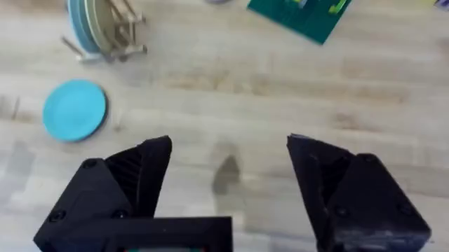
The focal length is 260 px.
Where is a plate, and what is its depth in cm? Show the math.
Pixel: (75, 102)
Edge pixels: (43, 110), (106, 110)
Size in the image = 106 - 43 = 63 px
Real size: about 11.7 cm
Depth = focal length * real size / size in the image = 260 * 11.7 / 63 = 48.3 cm
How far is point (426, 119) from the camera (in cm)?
41.0
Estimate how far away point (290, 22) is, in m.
0.471
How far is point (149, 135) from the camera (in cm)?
43.9
